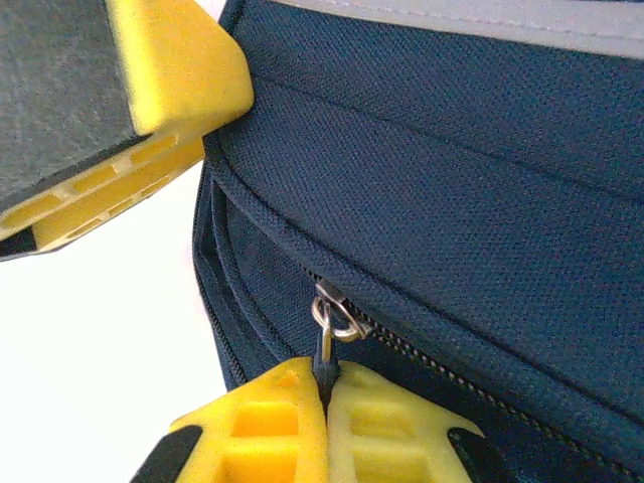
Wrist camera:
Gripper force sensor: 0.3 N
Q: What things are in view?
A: A dark blue fabric item with a zipper, a metal zip pull, yellow gripper fingers, and a yellow and dark grey object.
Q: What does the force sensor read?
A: It reads 0.3 N.
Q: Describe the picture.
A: Yellow gripper fingers hold the pull of a zipper on a navy fabric item, with a yellow and dark grey object at the upper left.
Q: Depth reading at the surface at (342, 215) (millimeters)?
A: ~81mm
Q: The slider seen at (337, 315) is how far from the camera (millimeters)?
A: ~83mm
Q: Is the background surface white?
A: Yes, it's white.
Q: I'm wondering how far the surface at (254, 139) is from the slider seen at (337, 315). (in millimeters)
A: ~47mm
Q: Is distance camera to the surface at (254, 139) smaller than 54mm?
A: nope
